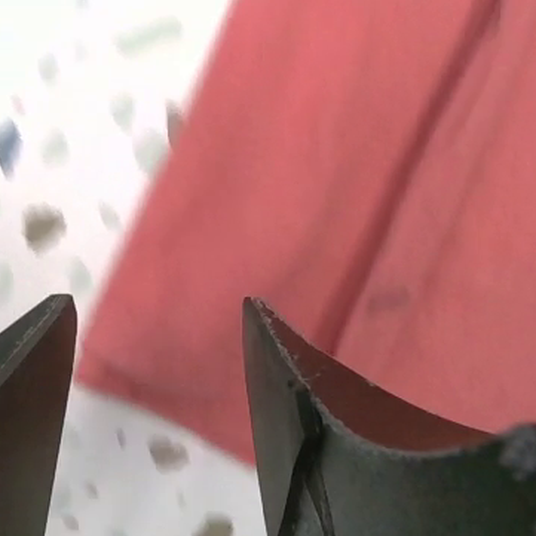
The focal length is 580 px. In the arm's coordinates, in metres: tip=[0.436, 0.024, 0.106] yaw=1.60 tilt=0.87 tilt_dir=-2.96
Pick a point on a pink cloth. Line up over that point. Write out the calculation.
Pink cloth: at (412, 162)
Where the gripper would land: (206, 274)
Gap right in the picture: about 0.082 m
Gap up in the picture: about 0.047 m
Picture right, in the arm's axes = (cos(yaw), sin(yaw)) = (cos(1.60), sin(1.60)) = (-0.029, 1.000)
Picture up, in the arm's axes = (-sin(yaw), cos(yaw)) = (-1.000, -0.029)
Move = gap right * picture right + gap up * picture up = 0.082 * (-0.029, 1.000) + 0.047 * (-1.000, -0.029) = (-0.049, 0.081) m
New position = tip + move = (0.436, 0.024) + (-0.049, 0.081) = (0.387, 0.105) m
Length of the move = sqrt((-0.049)^2 + 0.081^2) = 0.095 m
Lined up before the move (within 0.02 m)? 0.095 >= 0.02, so no
